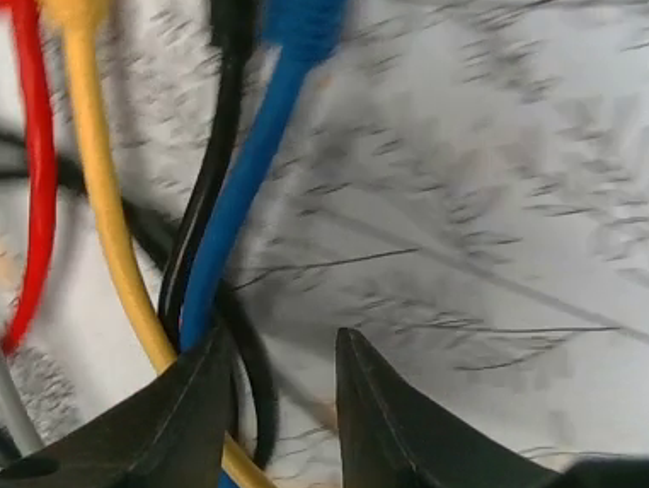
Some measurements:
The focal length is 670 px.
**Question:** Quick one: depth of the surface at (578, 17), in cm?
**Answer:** 11 cm

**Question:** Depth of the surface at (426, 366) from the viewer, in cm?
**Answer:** 15 cm

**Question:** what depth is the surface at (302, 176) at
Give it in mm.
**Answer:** 137 mm

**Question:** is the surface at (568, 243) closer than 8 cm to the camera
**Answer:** nope

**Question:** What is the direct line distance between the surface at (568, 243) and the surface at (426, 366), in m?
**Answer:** 0.04 m

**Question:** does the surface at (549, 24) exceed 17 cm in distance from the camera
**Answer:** nope

